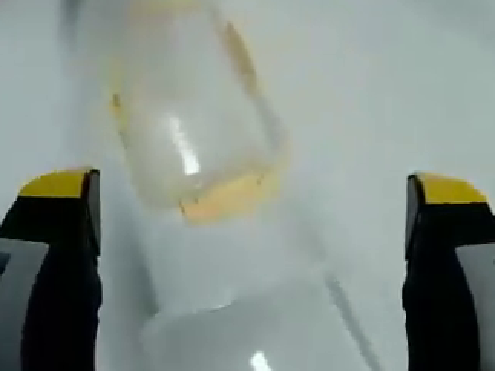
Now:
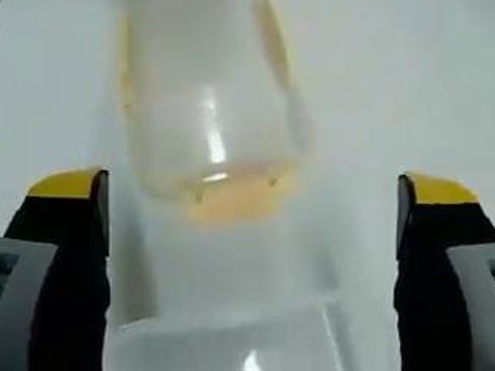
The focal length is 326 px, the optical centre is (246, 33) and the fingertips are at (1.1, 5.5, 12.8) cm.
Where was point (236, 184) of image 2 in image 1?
[225, 185]
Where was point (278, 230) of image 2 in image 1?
[268, 221]
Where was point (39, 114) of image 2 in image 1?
[37, 145]
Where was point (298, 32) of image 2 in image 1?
[260, 49]
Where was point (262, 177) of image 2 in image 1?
[248, 177]
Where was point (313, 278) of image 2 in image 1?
[306, 257]
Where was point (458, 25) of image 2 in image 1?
[410, 27]
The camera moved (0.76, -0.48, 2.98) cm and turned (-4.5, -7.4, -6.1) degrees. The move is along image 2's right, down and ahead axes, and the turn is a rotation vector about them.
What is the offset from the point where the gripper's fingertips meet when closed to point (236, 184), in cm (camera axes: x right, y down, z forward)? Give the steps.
Same point in image 1: (225, 185)
Lens distortion: large, but it has little effect on this depth
Without the rotation = (225, 185) rotated by (4.5, 7.4, 6.1) degrees = (253, 154)
Shift in y = 154 − 184 = -30 px
Pixels from centre = 154 − 33 = 121 px
Depth = (focal length × move down − pixels from centre × move ahead) ÷ shift = (326 × (-0.48) − 121 × 2.98) ÷ (-30) = (-156.48 − 360.58) ÷ (-30) = -517.06 ÷ (-30) = 17.2 cm
Right of the camera ≈ -0.6 cm
Down from the camera ≈ 8.6 cm
Offset = (right, down, depth) − fingertips = (-0.6, 8.6, 17.2) − (1.1, 5.5, 12.8) = (-1.7, 3.1, 4.4) cm
Between the fingers? no
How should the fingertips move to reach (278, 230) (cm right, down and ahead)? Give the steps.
Same point in image 1: (268, 221)
Lens distortion: too large to triangulate
Depth by eye ≈ 15.6 cm
Right of the camera ≈ 1.7 cm
Down from the camera ≈ 10.9 cm
Offset = (right, down, depth) − fingertips = (1.7, 10.9, 15.6) − (1.1, 5.5, 12.8) = (0.6, 5.4, 2.8) cm
Between the fingers? no
